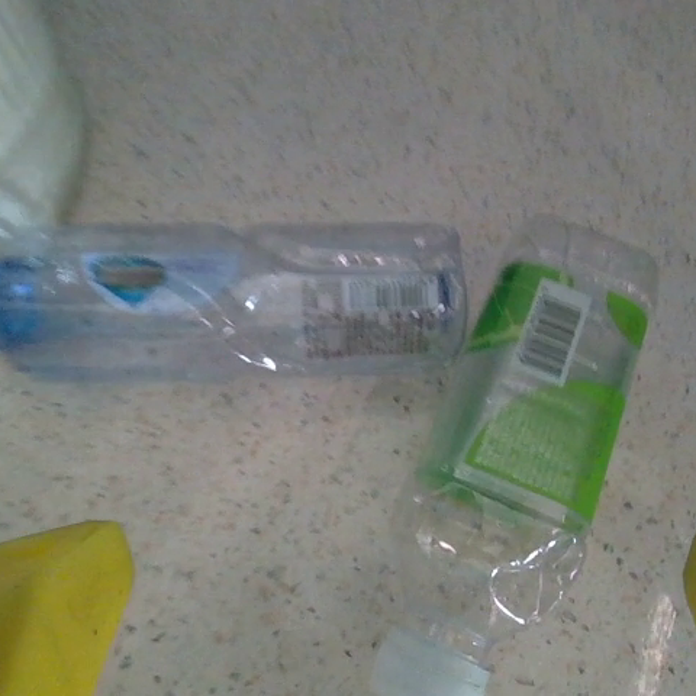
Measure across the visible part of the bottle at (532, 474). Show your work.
Physical size ≈ 5.1 cm
Edge pixels: (427, 445), (598, 493)
Apparent size = sqrt((598 - 427)^2 + (493 - 445)^2) = 178 px
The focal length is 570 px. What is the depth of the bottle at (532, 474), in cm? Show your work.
Depth = focal length * physical size / apparent size = 570 * 5.1 / 178 = 16.3 cm
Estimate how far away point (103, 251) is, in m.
0.186
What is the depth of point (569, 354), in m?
0.171
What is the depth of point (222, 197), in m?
0.256
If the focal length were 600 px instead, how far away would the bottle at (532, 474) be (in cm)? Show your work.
Depth = focal length * physical size / apparent size = 600 * 5.1 / 178 = 17.2 cm
